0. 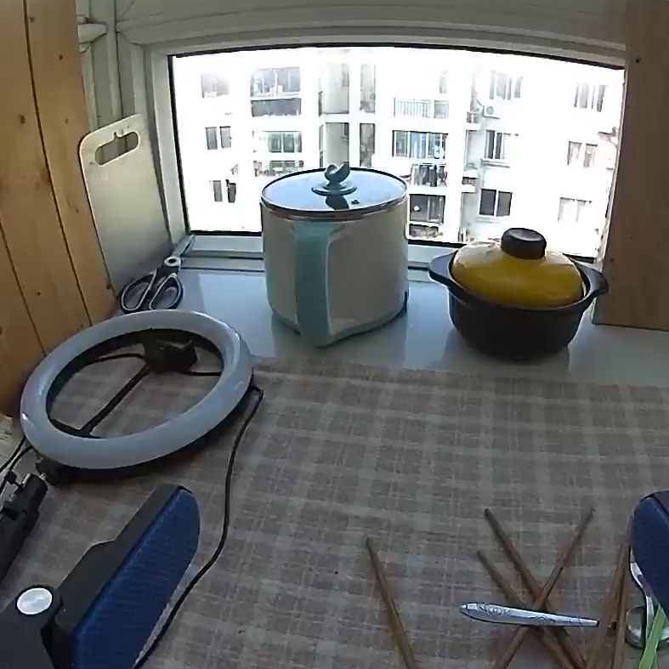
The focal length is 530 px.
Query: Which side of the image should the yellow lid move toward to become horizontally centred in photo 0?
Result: left
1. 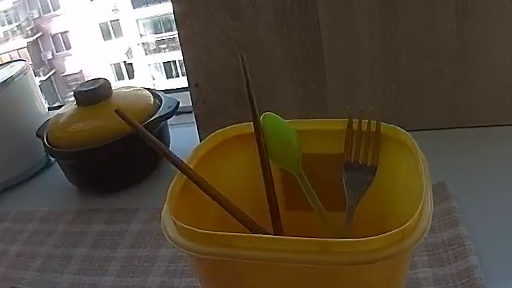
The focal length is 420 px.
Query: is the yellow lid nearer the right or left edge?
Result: left
